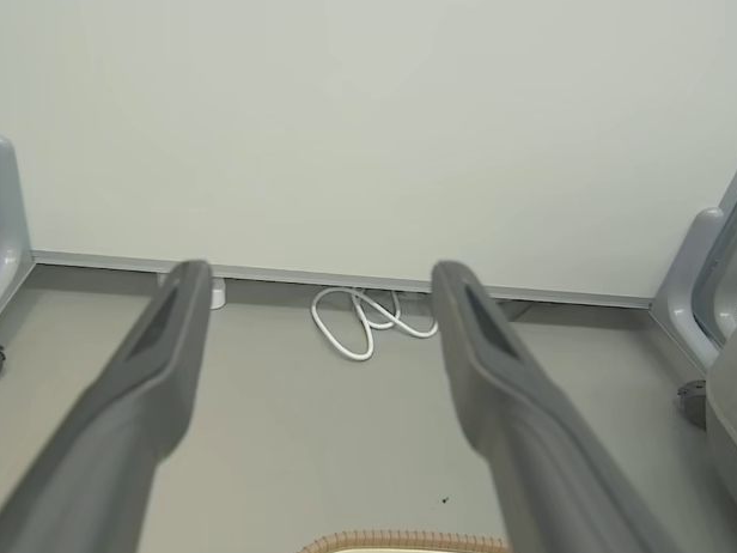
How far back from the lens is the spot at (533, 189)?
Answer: approx. 781 millimetres
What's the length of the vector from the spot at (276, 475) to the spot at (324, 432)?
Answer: approx. 81 millimetres
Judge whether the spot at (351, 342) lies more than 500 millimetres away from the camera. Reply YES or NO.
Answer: YES
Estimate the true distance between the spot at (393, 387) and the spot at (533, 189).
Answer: approx. 320 millimetres
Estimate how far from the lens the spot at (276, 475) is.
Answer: approx. 645 millimetres
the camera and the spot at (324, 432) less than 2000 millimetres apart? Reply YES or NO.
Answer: YES
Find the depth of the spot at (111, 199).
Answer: approx. 734 millimetres
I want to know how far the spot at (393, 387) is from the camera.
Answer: approx. 782 millimetres
